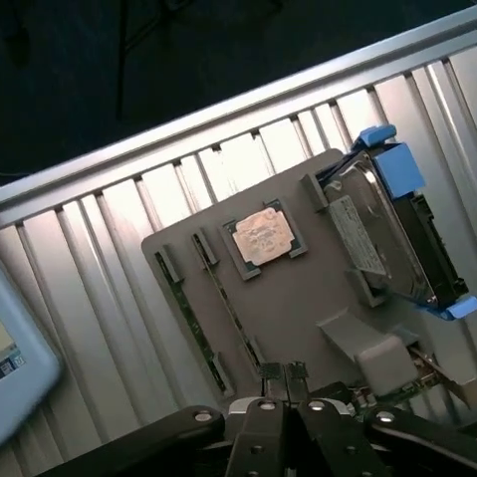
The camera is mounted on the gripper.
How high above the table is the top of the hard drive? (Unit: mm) 160
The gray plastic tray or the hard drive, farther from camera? gray plastic tray
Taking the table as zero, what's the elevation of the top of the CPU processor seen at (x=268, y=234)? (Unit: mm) 23
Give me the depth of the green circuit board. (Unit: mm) 346
